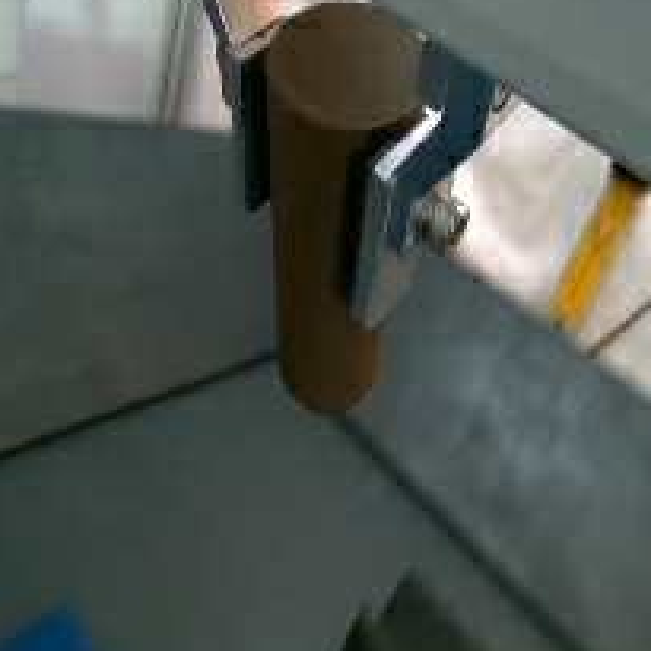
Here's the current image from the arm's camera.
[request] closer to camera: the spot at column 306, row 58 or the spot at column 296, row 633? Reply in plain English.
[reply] It looks like the spot at column 306, row 58 is nearer.
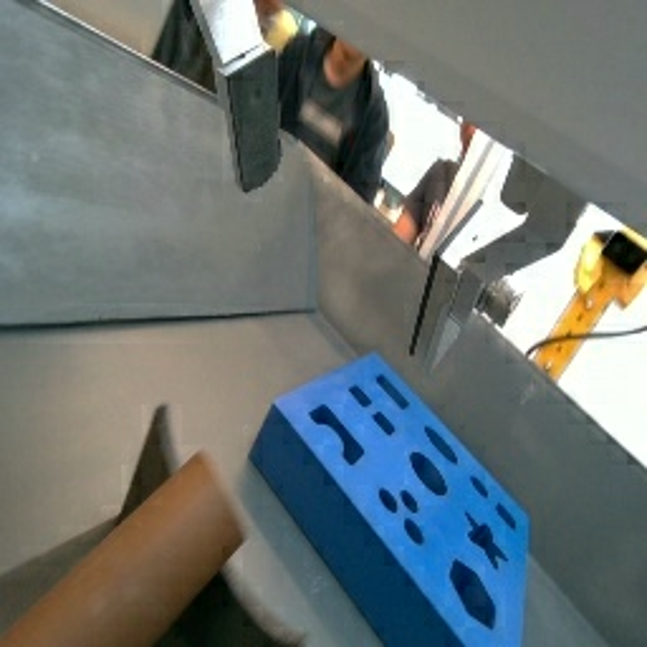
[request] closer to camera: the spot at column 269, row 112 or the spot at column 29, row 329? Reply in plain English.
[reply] It looks like the spot at column 269, row 112 is nearer.
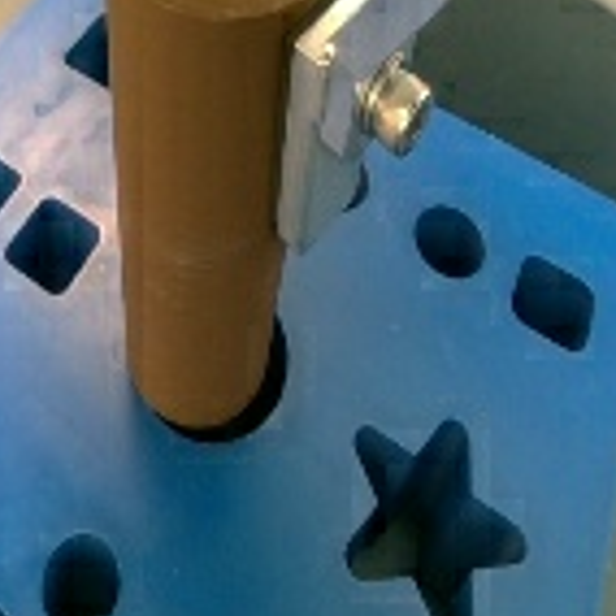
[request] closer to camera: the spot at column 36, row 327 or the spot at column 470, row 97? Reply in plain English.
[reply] It looks like the spot at column 36, row 327 is nearer.
